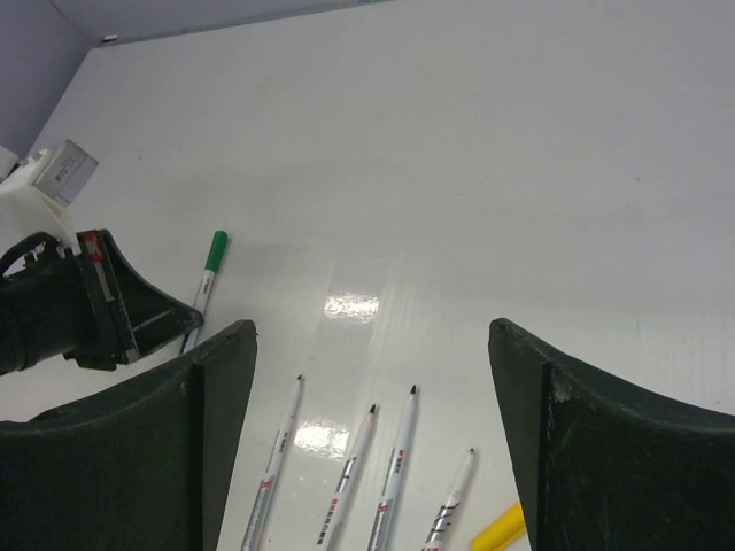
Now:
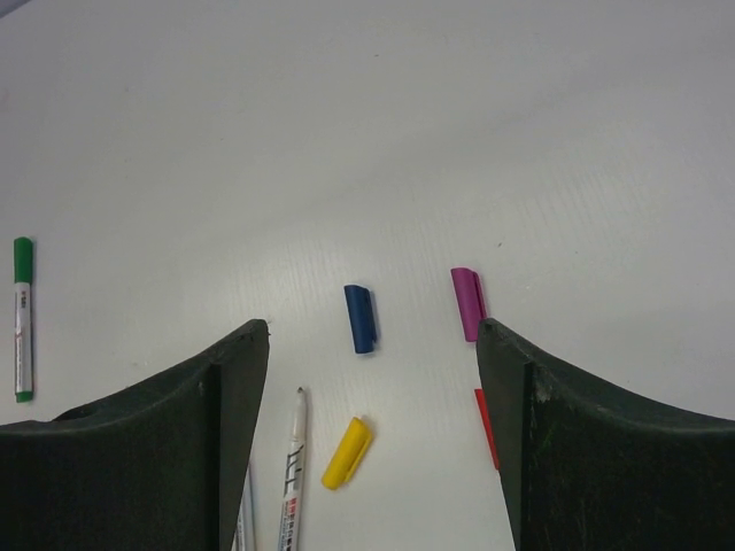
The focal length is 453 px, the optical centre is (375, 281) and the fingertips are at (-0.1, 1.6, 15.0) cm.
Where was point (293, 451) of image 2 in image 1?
[448, 505]
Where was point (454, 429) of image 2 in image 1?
out of view
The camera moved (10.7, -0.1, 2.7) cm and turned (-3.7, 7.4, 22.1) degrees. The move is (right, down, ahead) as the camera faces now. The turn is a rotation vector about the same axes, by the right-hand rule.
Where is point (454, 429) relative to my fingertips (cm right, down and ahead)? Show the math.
Match in image 1: out of view, so can't triangulate
Depth by eye ≈ 24.6 cm
Right of the camera = (x − centre x) × depth ÷ focal length = (454 − 375) × 24.6 ÷ 453 = 4.3 cm
Down from the camera = (y − centre y) × depth ÷ focal length = (429 − 281) × 24.6 ÷ 453 = 8.0 cm
From the fingertips = (right, down, depth) − fingertips = (4.3, 8.0, 24.6) − (-0.1, 1.6, 15.0) = (4.4, 6.4, 9.6) cm
Would closing now pinch that exact spot? no
